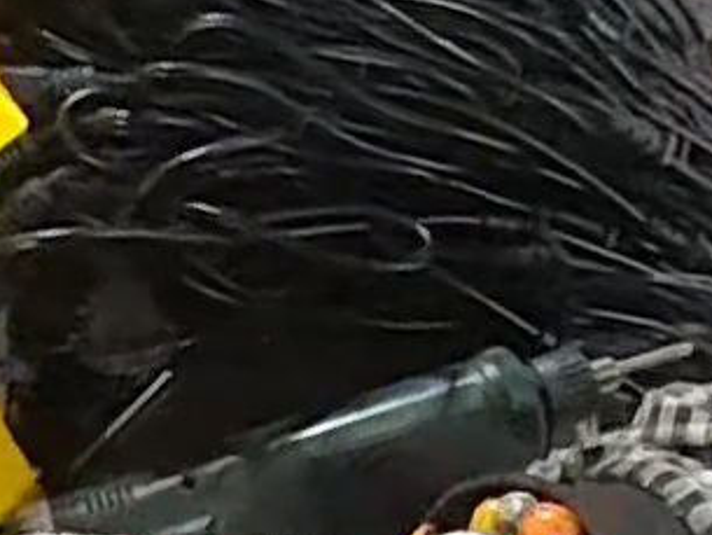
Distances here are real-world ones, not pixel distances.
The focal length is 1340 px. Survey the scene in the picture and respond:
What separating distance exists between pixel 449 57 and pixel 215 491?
0.19 meters

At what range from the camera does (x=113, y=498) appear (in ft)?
1.49

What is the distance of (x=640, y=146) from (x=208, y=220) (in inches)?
7.63

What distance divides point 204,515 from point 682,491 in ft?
0.72

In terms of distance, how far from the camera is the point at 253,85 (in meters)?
0.48

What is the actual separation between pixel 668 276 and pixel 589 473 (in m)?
0.28

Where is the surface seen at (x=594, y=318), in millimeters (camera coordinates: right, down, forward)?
(97, 21, 543)

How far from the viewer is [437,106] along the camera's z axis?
509 mm

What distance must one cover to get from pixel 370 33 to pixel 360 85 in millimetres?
26

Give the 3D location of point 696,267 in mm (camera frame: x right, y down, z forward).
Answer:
(145, 0, 562)

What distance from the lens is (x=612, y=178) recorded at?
0.55 m

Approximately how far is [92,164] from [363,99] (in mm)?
101

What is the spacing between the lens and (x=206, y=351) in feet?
1.78

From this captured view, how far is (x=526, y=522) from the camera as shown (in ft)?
0.82

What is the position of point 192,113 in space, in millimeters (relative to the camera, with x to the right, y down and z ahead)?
(-57, -54, 476)

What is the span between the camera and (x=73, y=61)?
0.50 metres

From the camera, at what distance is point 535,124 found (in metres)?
0.53

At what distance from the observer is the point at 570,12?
1.954 feet
